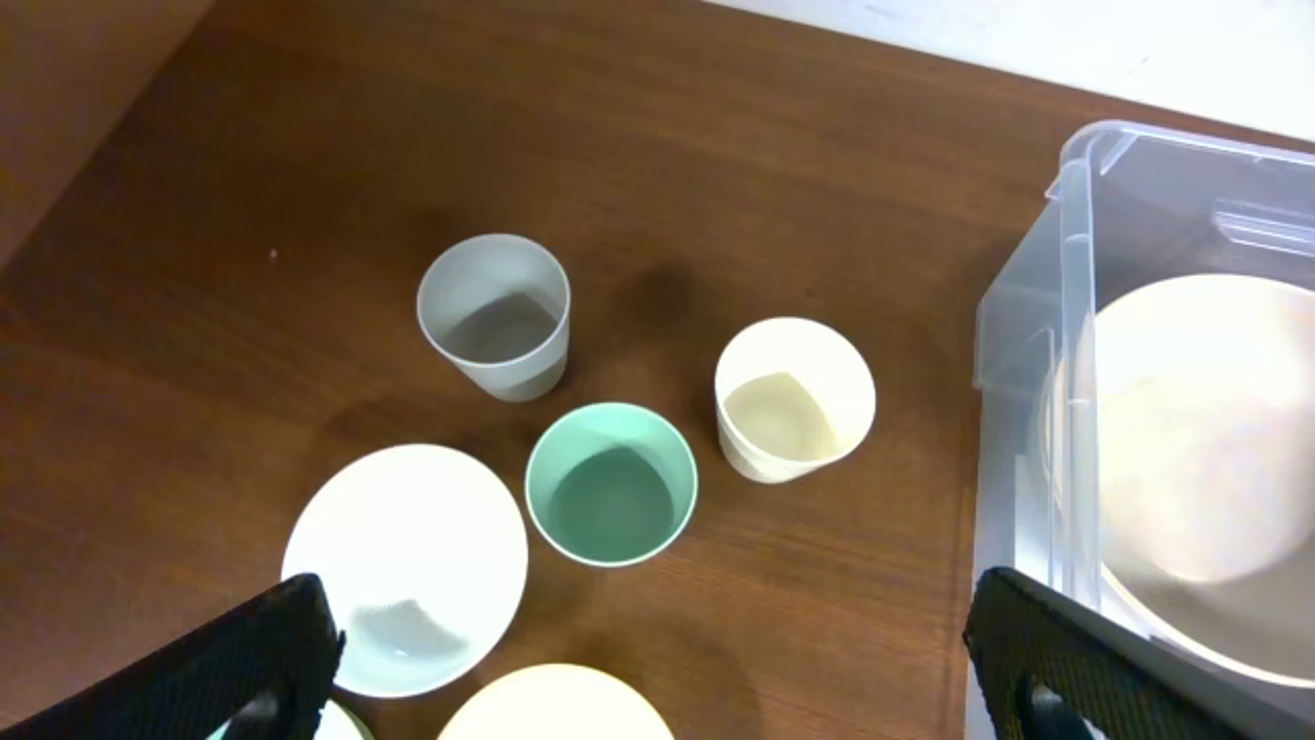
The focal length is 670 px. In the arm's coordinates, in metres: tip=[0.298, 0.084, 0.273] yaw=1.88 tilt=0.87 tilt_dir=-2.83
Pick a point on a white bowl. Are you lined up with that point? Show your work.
White bowl: at (407, 535)
Where the gripper would land if it went straight down: (651, 648)
Error right in the image ≈ -0.138 m
Error up in the image ≈ 0.057 m
Image right, in the arm's axes = (cos(yaw), sin(yaw)) = (cos(1.88), sin(1.88)) = (-0.304, 0.953)
Image up, in the arm's axes = (-sin(yaw), cos(yaw)) = (-0.953, -0.304)
Move = error right * image right + error up * image up = -0.138 * (-0.304, 0.953) + 0.057 * (-0.953, -0.304) = (-0.012, -0.149) m
Target = tip + move = (0.298, 0.084) + (-0.012, -0.149) = (0.286, -0.065) m
Distance to move = sqrt((-0.012)^2 + (-0.149)^2) = 0.149 m
Lined up (within 0.02 m)? 0.149 >= 0.02, so no
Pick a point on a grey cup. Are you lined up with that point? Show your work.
Grey cup: at (496, 288)
Where the gripper would land if it went straight down: (651, 648)
Error right in the image ≈ -0.095 m
Error up in the image ≈ 0.192 m
Image right, in the arm's axes = (cos(yaw), sin(yaw)) = (cos(1.88), sin(1.88)) = (-0.304, 0.953)
Image up, in the arm's axes = (-sin(yaw), cos(yaw)) = (-0.953, -0.304)
Move = error right * image right + error up * image up = -0.095 * (-0.304, 0.953) + 0.192 * (-0.953, -0.304) = (-0.154, -0.149) m
Target = tip + move = (0.298, 0.084) + (-0.154, -0.149) = (0.144, -0.065) m
Distance to move = sqrt((-0.154)^2 + (-0.149)^2) = 0.214 m
Lined up (within 0.02 m)? 0.214 >= 0.02, so no
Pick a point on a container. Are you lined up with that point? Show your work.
Container: at (1176, 204)
Where the gripper would land if it went straight down: (651, 648)
Error right in the image ≈ 0.265 m
Error up in the image ≈ 0.211 m
Image right, in the arm's axes = (cos(yaw), sin(yaw)) = (cos(1.88), sin(1.88)) = (-0.304, 0.953)
Image up, in the arm's axes = (-sin(yaw), cos(yaw)) = (-0.953, -0.304)
Move = error right * image right + error up * image up = 0.265 * (-0.304, 0.953) + 0.211 * (-0.953, -0.304) = (-0.282, 0.188) m
Target = tip + move = (0.298, 0.084) + (-0.282, 0.188) = (0.016, 0.272) m
Distance to move = sqrt((-0.282)^2 + 0.188^2) = 0.339 m
Lined up (within 0.02 m)? 0.339 >= 0.02, so no
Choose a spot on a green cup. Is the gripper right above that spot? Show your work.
Green cup: at (613, 473)
Where the gripper would land if it went straight down: (651, 648)
Error right in the image ≈ -0.024 m
Error up in the image ≈ 0.092 m
Image right, in the arm's axes = (cos(yaw), sin(yaw)) = (cos(1.88), sin(1.88)) = (-0.304, 0.953)
Image up, in the arm's axes = (-sin(yaw), cos(yaw)) = (-0.953, -0.304)
Move = error right * image right + error up * image up = -0.024 * (-0.304, 0.953) + 0.092 * (-0.953, -0.304) = (-0.080, -0.051) m
Target = tip + move = (0.298, 0.084) + (-0.080, -0.051) = (0.218, 0.033) m
Distance to move = sqrt((-0.080)^2 + (-0.051)^2) = 0.095 m
Lined up (within 0.02 m)? 0.095 >= 0.02, so no
